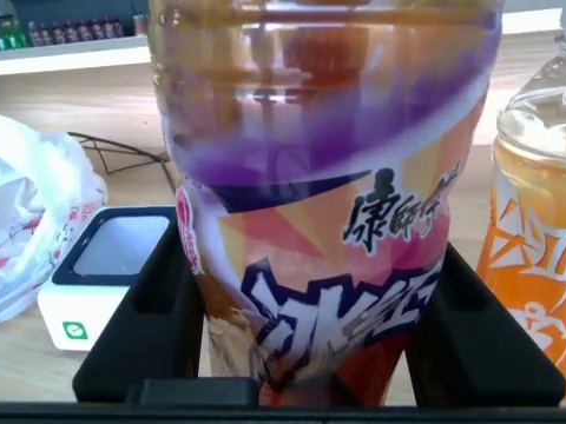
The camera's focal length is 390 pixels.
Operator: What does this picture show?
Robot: A black gripper is around a plastic drink bottle with a colourful label, with another bottle, a small white device and a plastic bag nearby.
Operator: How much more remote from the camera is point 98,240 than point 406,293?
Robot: 9.6 inches.
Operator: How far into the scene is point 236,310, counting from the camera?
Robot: 3.1 inches.
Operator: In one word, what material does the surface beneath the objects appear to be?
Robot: Wood
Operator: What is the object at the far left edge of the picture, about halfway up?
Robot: It is a white plastic bag with red markings.
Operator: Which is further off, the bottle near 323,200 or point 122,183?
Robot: Point 122,183.
